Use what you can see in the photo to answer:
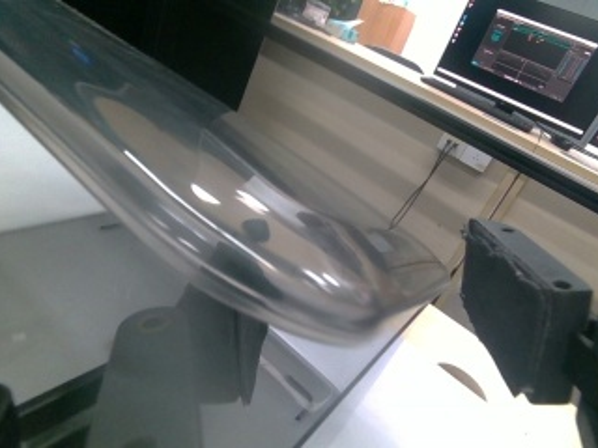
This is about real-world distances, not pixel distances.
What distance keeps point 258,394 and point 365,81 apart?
95.7cm

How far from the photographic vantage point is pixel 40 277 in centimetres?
24.3

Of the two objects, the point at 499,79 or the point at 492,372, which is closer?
the point at 492,372

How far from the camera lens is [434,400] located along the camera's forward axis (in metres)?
0.26

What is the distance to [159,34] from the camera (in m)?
1.35

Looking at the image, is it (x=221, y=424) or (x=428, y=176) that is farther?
(x=428, y=176)

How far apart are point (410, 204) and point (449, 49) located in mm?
668

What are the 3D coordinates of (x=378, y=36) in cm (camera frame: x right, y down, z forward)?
(81.8, -192.9, 409.5)

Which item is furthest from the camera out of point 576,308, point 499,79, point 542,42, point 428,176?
point 499,79

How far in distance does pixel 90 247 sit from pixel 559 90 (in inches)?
62.86

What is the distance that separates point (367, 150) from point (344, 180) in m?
0.15

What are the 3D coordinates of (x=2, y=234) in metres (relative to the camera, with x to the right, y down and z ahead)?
(-0.180, 0.006, 0.262)

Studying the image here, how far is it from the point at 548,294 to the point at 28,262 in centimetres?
27.2

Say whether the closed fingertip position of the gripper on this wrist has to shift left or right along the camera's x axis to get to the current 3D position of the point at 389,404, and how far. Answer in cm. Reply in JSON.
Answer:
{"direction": "right", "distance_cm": 3.8}

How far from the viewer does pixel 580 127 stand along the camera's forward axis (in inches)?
53.01

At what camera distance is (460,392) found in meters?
0.27

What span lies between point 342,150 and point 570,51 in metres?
0.86

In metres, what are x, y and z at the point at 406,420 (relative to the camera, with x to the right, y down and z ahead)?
(0.064, 0.118, 0.237)

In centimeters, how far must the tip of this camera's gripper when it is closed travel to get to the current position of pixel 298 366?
15.9

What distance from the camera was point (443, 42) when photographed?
155.5 centimetres

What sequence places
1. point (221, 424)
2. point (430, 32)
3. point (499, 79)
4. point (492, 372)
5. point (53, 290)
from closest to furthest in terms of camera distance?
point (221, 424) → point (53, 290) → point (492, 372) → point (499, 79) → point (430, 32)

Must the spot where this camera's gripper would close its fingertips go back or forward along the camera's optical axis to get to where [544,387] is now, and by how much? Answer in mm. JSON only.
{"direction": "back", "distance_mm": 44}

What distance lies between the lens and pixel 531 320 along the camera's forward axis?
0.07 meters

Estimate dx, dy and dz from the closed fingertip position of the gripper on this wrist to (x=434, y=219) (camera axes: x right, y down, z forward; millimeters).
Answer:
(453, -23, 1266)

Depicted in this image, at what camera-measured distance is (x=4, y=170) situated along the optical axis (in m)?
0.32

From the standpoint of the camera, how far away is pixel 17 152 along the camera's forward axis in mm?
341
